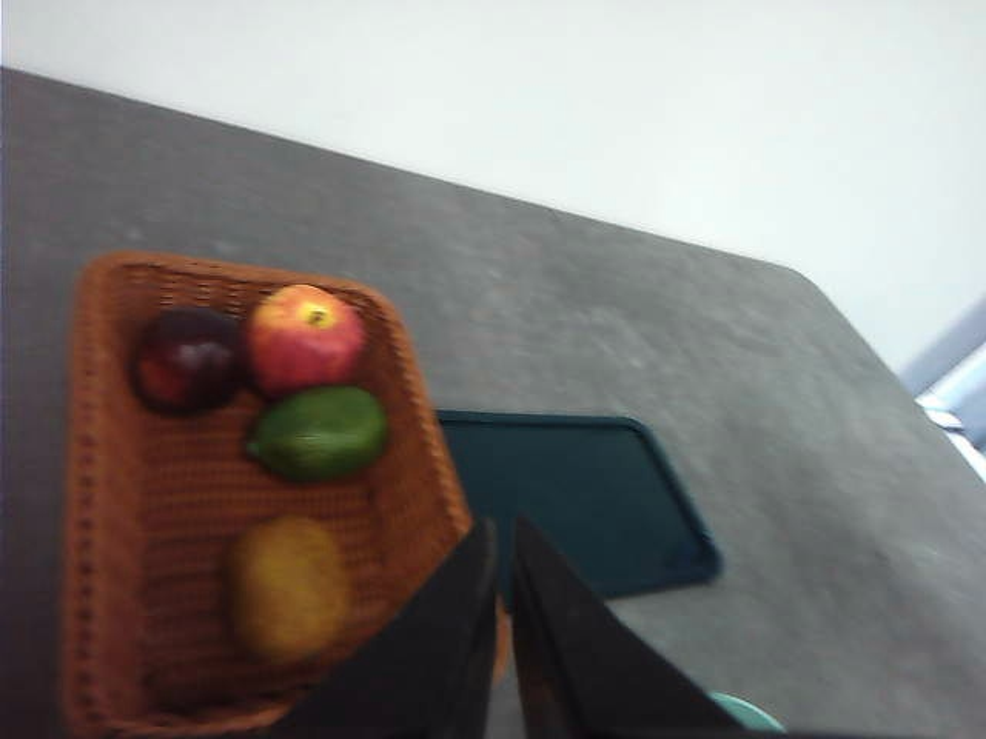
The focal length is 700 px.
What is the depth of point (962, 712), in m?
0.593
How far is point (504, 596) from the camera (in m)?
0.443
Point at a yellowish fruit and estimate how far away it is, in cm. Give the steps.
Pixel: (288, 588)
Edges: (274, 519), (303, 661)
Size in the image = sqrt((303 - 274)^2 + (661 - 519)^2) = 145 px
Physical size: about 6.8 cm
Depth = focal length * physical size / size in the image = 700 * 6.8 / 145 = 32.8 cm
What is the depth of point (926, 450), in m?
0.931
